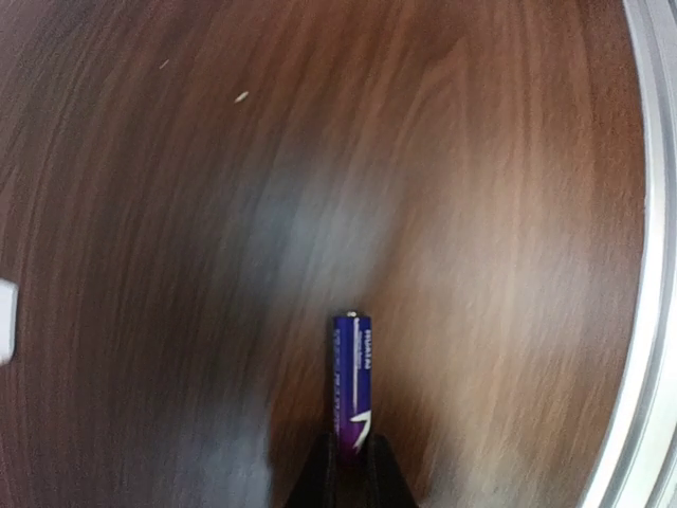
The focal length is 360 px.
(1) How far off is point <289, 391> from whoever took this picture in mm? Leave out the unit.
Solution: 101
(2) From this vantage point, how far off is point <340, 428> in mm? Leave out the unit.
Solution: 92
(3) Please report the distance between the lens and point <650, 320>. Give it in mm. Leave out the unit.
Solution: 97
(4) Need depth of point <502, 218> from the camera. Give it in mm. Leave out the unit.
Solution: 103
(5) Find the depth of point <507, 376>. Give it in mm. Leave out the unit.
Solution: 99
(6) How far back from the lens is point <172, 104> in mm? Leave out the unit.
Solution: 112
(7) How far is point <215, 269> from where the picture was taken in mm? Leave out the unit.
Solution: 105
